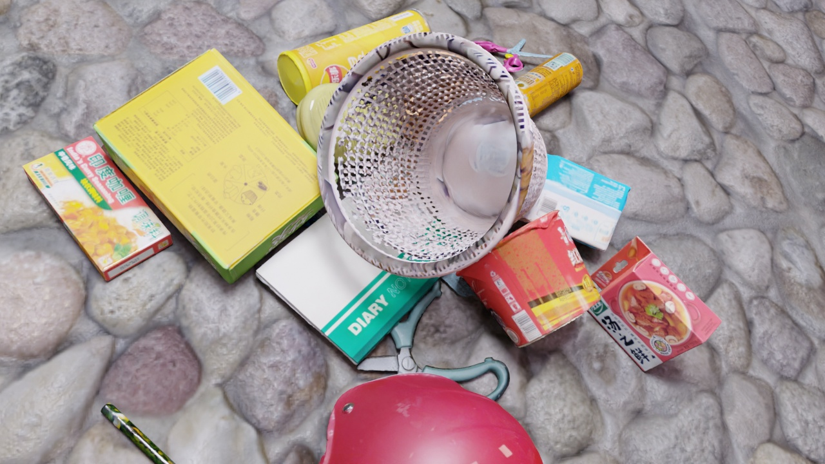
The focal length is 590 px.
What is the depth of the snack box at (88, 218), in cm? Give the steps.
Edge pixels: (55, 151), (141, 261)
Physical span parallel to the image plane ≈ 15.0 cm
Span in the image = √((141 - 55)² + (261 - 151)²) = 140 px
Depth = focal length · physical span / span in the image = 590 · 15.0 / 140 = 63.2 cm
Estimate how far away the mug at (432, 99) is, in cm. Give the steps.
Edge pixels: (418, 48), (418, 150)
Physical span parallel to the image plane ≈ 13.5 cm
Span in the image = 150 - 48 = 102 px
Depth = focal length · physical span / span in the image = 590 · 13.5 / 102 = 78.1 cm
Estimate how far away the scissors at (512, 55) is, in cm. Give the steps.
Edge pixels: (474, 41), (551, 56)
Physical span parallel to the image plane ≈ 12.0 cm
Span in the image = √((551 - 474)² + (56 - 41)²) = 78 px
Depth = focal length · physical span / span in the image = 590 · 12.0 / 78 = 90.8 cm
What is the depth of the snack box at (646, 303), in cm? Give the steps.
Edge pixels: (605, 262), (688, 350)
Physical span parallel to the image plane ≈ 13.9 cm
Span in the image = √((688 - 605)² + (350 - 262)²) = 121 px
Depth = focal length · physical span / span in the image = 590 · 13.9 / 121 = 67.8 cm
